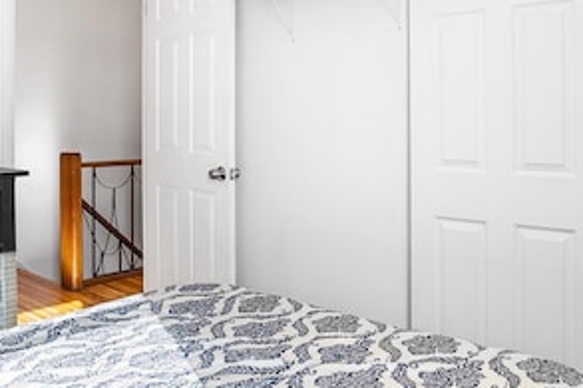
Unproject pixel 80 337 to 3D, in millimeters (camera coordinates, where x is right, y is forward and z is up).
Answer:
(-528, 1745, -356)

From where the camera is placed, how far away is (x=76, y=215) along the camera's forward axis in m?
5.06

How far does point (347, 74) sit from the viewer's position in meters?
3.06

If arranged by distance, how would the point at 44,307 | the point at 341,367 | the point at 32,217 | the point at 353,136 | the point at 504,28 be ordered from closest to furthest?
the point at 341,367 → the point at 504,28 → the point at 353,136 → the point at 44,307 → the point at 32,217

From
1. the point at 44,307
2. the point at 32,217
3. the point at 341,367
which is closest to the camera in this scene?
the point at 341,367

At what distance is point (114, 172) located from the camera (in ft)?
19.6

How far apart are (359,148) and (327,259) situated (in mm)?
578

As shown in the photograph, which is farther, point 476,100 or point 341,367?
point 476,100

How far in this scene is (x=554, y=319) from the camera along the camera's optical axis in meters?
2.47

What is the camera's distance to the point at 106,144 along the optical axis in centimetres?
596

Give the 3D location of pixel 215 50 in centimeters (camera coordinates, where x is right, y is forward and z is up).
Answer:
(-39, 344, 75)

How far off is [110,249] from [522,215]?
4287mm

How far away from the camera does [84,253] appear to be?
581cm

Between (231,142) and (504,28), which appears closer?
(504,28)

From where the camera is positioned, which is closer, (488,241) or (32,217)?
(488,241)

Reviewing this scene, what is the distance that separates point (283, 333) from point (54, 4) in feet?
15.3

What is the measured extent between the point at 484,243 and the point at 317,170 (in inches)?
36.7

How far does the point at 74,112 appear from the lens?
5743mm

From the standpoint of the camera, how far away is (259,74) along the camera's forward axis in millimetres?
3474

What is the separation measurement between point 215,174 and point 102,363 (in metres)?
1.93

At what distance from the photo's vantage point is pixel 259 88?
11.4 feet

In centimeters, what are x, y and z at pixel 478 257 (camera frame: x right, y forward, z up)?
(75, 267, -25)

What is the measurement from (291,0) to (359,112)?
704mm
